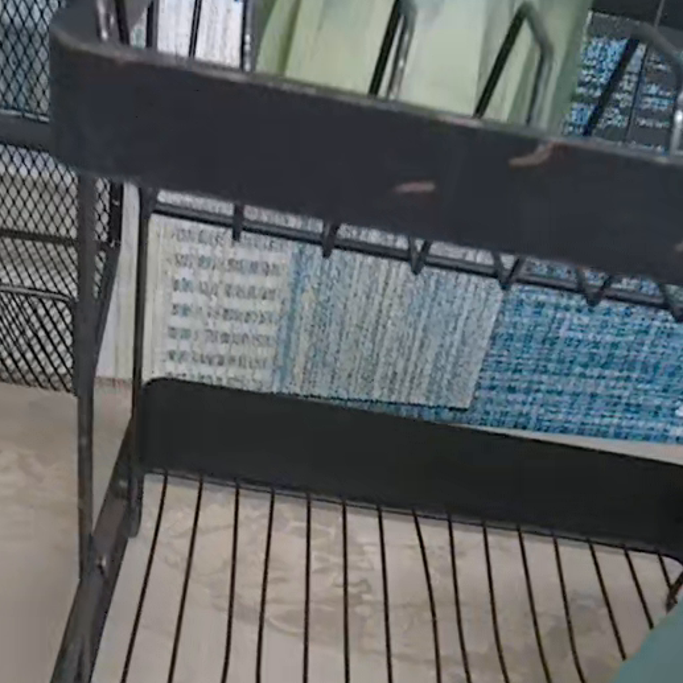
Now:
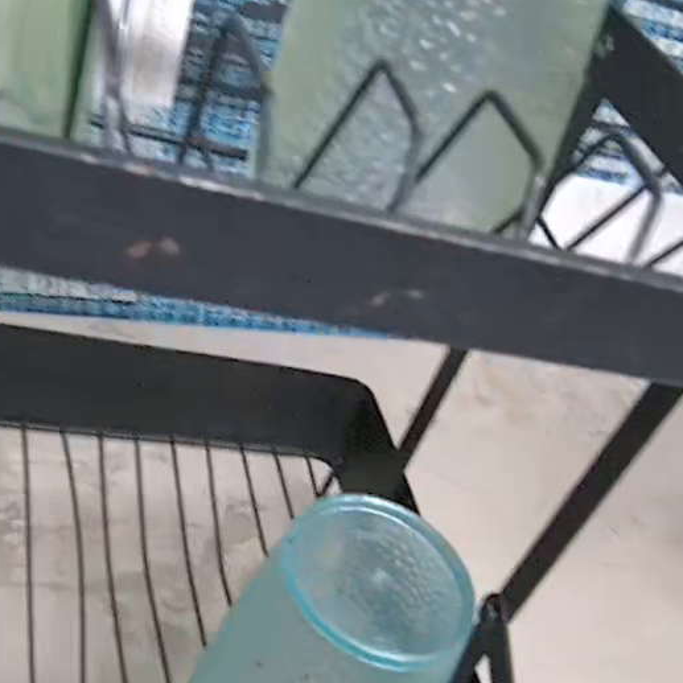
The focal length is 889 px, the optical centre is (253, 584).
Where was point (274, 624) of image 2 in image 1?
out of view
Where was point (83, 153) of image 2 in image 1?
[654, 159]
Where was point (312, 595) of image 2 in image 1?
out of view
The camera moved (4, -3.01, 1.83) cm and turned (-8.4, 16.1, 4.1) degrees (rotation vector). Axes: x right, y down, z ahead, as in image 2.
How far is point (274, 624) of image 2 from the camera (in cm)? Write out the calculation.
In image 1: out of view, so can't triangulate
Depth: about 24.6 cm
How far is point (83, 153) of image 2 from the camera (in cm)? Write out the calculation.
In image 1: (654, 159)
Lens distortion: small, but non-square pixels can throw off triangulation
Depth: about 11.7 cm
